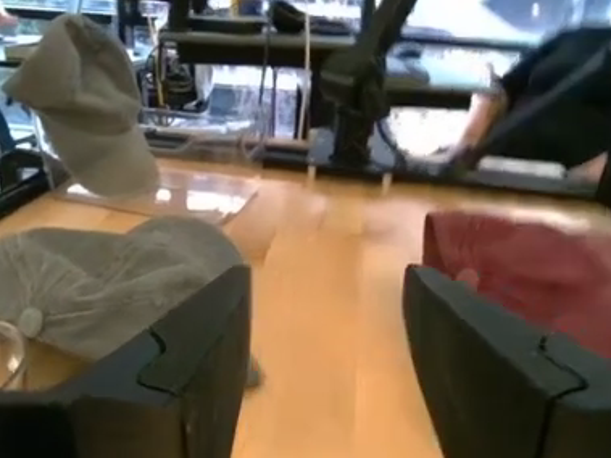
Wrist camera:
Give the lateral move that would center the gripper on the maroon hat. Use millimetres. 207 millimeters to the right
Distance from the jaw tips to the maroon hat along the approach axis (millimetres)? 255 millimeters
